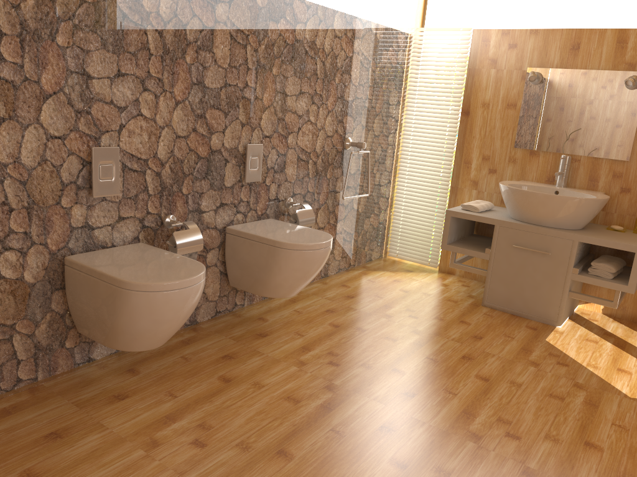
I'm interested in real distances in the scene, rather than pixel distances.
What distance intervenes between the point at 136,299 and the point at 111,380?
0.52 m

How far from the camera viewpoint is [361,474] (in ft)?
5.98

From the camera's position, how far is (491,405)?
2.33 meters

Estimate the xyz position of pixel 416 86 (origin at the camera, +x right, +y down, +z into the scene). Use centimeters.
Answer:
(72, -112, 408)

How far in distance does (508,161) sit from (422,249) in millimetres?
935

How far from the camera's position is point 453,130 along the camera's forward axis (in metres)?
3.98

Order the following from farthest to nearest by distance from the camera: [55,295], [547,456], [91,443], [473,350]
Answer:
[473,350]
[55,295]
[547,456]
[91,443]

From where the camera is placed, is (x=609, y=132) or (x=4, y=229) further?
(x=609, y=132)

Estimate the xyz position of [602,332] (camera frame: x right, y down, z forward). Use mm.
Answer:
(1674, 555, 3252)

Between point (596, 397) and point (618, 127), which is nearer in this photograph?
point (596, 397)

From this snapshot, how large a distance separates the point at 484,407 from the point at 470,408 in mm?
67

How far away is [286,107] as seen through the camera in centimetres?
306

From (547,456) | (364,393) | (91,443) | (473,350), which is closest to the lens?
(91,443)

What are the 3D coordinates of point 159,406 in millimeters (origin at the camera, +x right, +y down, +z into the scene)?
(-608, 644, 2111)

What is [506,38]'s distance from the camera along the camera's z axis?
144 inches

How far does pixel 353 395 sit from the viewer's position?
231cm

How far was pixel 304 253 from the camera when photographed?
266cm

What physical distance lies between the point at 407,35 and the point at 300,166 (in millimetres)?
1456

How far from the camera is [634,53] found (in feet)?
10.7

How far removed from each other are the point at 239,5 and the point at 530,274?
223cm

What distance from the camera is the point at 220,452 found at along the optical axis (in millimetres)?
1871

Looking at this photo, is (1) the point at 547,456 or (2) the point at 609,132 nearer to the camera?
(1) the point at 547,456

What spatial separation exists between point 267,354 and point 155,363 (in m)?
0.51
